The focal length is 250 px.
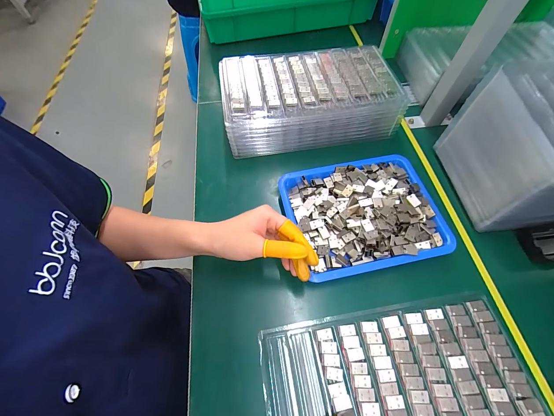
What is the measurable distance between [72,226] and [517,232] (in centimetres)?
54.6

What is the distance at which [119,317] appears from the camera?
0.230 metres

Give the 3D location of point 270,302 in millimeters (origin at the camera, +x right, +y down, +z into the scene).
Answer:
(-8, 125, 335)

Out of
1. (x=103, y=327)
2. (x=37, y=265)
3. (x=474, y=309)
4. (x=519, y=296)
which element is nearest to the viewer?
(x=37, y=265)

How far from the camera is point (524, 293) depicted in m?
0.360

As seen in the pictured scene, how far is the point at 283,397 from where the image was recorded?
0.938 feet

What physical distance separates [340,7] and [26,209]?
731 millimetres

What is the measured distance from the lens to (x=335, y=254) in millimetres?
356

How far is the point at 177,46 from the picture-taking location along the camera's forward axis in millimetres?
2258

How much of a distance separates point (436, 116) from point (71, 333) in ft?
1.904

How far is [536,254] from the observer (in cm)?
35.2

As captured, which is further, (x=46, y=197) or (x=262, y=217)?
(x=262, y=217)

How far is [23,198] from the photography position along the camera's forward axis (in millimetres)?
192

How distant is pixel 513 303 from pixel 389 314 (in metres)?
0.207

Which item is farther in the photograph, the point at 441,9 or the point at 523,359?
the point at 441,9

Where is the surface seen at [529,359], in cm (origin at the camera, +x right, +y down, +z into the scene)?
(29.2, 17.5, 29.4)

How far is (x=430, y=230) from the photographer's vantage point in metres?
0.360

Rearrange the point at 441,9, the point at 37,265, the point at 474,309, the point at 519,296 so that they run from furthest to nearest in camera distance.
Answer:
the point at 441,9 > the point at 519,296 > the point at 474,309 > the point at 37,265

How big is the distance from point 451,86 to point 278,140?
0.293 metres

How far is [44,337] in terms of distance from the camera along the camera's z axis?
0.166 meters

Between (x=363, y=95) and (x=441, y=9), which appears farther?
(x=441, y=9)

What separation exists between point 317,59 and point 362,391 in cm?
49.8

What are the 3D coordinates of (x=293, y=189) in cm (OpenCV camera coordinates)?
(2.6, -2.9, 40.8)
